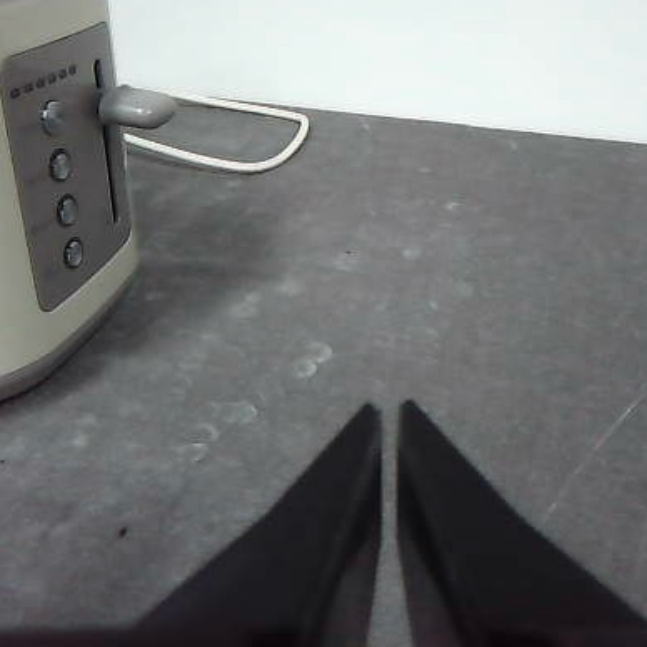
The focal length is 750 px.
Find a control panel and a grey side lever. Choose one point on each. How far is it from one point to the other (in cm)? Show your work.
Control panel: pixel (64, 164), depth ≈ 32.3 cm
Grey side lever: pixel (135, 107), depth ≈ 33.9 cm
Offset across the image ≈ 3.7 cm
Depth offset = 33.9 − 32.3 = 1.6 cm
Straight-line distance = √(offset across the image² + depth offset²) = √(3.7² + 1.6²) = 4.0 cm
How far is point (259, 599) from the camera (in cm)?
7.0
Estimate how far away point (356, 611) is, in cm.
9.4
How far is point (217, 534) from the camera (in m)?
0.282
